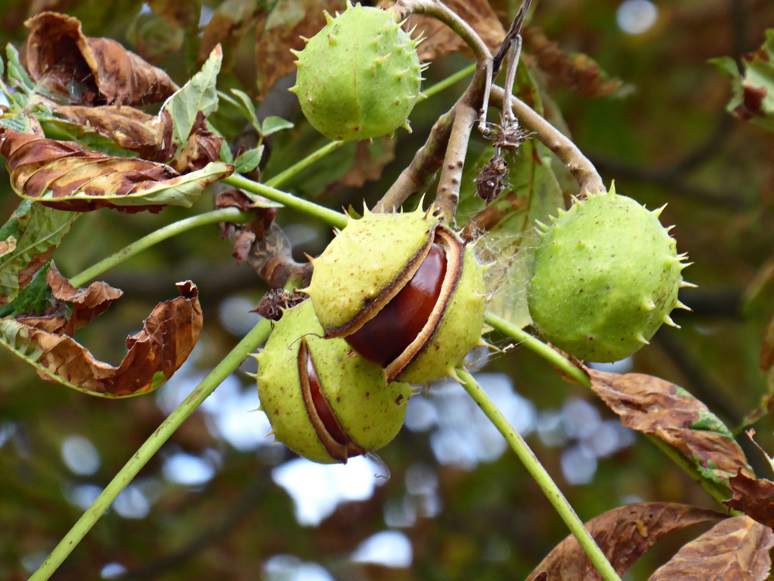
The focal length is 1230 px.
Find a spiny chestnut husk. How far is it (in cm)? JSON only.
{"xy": [401, 294], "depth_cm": 36.3}
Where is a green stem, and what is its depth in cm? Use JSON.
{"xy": [586, 383], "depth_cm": 43.7}
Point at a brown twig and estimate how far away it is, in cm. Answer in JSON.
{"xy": [455, 161], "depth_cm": 37.4}
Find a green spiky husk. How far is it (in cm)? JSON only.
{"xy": [603, 278], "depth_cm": 36.3}
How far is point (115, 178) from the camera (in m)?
0.376
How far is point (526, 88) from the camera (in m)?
0.493
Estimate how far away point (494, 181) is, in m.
0.380
